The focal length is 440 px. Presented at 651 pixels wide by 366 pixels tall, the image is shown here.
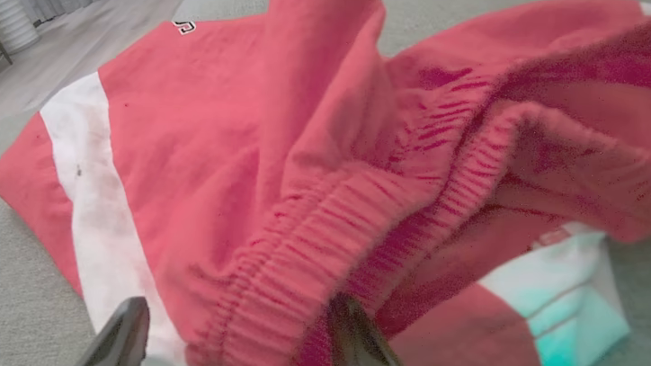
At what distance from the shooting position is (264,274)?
0.088 metres

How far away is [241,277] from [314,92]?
0.062 m

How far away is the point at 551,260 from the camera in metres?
0.120

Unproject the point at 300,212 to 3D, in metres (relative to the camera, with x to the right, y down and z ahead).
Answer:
(-0.005, 0.006, 0.097)

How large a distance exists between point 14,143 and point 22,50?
3.387 metres

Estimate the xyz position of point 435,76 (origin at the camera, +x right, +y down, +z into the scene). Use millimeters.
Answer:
(34, -33, 163)

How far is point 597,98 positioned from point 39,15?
4380mm

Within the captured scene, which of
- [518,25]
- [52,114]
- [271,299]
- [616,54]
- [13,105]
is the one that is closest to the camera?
[271,299]

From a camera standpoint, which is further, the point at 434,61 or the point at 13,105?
the point at 13,105

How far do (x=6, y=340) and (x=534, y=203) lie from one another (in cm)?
18.9

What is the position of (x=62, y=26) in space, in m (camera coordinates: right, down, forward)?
(-1.869, -1.143, 3.119)

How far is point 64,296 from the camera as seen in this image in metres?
0.160

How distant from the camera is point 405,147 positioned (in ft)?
0.435

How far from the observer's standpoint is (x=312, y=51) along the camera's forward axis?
0.450 feet

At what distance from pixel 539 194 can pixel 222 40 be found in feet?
0.504

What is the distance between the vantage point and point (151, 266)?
0.135m

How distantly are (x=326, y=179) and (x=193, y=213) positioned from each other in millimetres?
42

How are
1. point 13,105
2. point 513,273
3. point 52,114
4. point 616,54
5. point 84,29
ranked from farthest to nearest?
point 84,29 → point 13,105 → point 52,114 → point 616,54 → point 513,273

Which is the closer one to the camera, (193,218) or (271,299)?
(271,299)

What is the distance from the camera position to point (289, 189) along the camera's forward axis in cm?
10.2

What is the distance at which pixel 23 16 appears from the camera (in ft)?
9.416

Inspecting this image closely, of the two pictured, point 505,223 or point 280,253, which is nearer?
point 280,253

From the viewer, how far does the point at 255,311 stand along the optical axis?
8.6 centimetres
